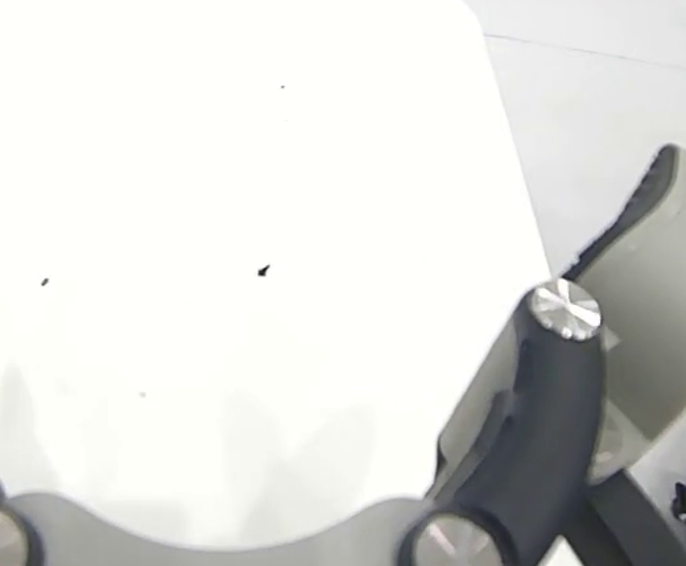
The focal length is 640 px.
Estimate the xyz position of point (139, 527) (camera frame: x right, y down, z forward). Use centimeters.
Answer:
(-6.9, 8.0, 22.4)

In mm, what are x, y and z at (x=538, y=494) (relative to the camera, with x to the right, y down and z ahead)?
(21, 22, 78)

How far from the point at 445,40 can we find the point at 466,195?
11.7 cm

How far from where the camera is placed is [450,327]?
29.3 cm

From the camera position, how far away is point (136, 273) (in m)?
0.261

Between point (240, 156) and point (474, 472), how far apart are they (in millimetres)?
246

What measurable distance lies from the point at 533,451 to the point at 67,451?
0.631 feet

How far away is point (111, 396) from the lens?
0.784 feet

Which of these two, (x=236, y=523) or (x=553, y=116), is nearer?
(x=236, y=523)

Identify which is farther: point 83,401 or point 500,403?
point 83,401

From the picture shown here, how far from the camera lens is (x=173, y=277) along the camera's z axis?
26.6cm

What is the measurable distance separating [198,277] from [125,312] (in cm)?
3.3

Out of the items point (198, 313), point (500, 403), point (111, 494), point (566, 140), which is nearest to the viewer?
point (500, 403)

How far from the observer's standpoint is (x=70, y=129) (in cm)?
28.0

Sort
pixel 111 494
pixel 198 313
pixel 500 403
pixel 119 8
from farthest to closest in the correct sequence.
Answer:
pixel 119 8 > pixel 198 313 > pixel 111 494 > pixel 500 403

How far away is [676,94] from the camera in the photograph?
148.1cm

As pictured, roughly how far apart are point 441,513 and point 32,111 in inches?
11.08

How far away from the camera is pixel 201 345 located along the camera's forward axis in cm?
25.7

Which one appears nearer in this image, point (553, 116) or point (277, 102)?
point (277, 102)

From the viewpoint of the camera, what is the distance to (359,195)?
1.022 ft

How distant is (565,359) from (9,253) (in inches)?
9.07

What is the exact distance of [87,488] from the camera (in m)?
0.224

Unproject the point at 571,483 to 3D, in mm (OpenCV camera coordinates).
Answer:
(25, 22, 80)
